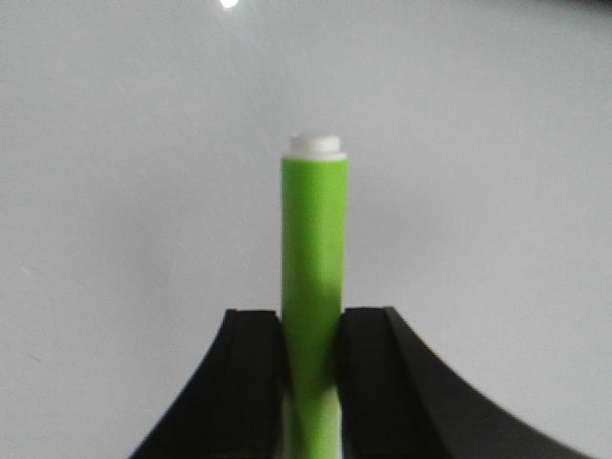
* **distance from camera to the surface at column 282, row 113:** 0.213 metres
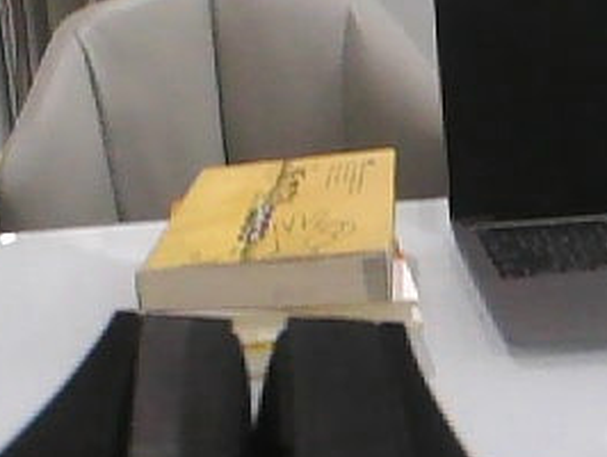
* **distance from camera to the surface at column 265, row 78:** 1.170 metres
